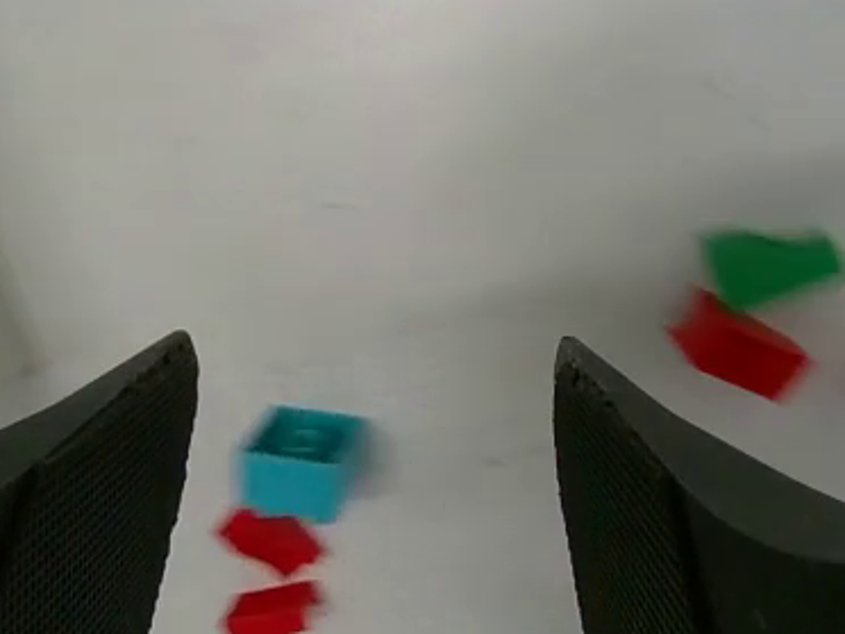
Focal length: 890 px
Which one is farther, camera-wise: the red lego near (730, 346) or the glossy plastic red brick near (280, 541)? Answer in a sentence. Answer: Depth comparison of the red lego near (730, 346) and the glossy plastic red brick near (280, 541): the farther is the glossy plastic red brick.
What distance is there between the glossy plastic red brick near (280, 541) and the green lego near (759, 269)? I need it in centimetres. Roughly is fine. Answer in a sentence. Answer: The actual distance between the glossy plastic red brick near (280, 541) and the green lego near (759, 269) is close to 18 cm.
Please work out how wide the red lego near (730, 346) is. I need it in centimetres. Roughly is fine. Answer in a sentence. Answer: The estimated width of the red lego near (730, 346) is 2 cm.
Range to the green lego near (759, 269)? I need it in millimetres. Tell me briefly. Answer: The green lego near (759, 269) sits 232 mm from the camera.
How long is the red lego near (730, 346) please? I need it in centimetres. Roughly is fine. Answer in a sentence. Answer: The real-world length of the red lego near (730, 346) comes to approximately 3 cm.
